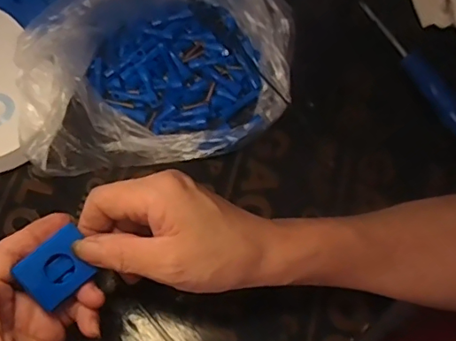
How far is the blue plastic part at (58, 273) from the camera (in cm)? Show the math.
Edge pixels: (19, 287), (81, 236)
Actual size ≈ 4.8 cm
Apparent size = √((81 - 19)² + (287 - 236)²) = 80 px
Focal length ≈ 530 px
Depth = focal length × actual size / apparent size = 530 × 4.8 / 80 = 31.8 cm
